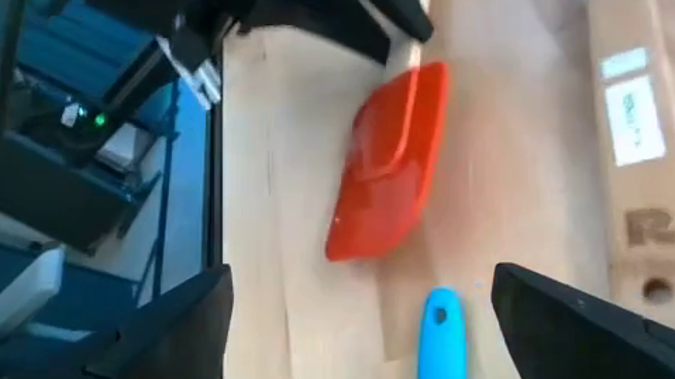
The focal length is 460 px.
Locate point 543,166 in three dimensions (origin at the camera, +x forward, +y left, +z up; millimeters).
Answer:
(169, -76, 8)

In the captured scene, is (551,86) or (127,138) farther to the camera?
(127,138)

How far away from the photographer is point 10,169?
2.310m

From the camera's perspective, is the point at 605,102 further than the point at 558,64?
No

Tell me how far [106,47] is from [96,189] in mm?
840

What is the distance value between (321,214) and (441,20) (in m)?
0.117

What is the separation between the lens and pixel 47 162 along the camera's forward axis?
233.3 cm

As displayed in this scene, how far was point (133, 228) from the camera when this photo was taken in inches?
98.70

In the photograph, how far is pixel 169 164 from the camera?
8.265 feet

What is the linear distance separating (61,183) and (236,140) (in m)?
2.525

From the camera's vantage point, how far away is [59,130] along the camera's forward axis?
0.515 m

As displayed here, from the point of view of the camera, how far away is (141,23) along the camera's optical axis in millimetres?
185

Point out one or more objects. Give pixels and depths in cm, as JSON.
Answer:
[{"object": "teal utensil", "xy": [438, 371], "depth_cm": 15.5}]

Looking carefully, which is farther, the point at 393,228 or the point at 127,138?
the point at 127,138

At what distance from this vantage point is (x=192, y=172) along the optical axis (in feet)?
7.523

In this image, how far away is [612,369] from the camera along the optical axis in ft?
0.226

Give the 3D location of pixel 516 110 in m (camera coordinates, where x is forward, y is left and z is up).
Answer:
(0.187, -0.072, 0.032)

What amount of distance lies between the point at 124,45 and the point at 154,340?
3065 millimetres
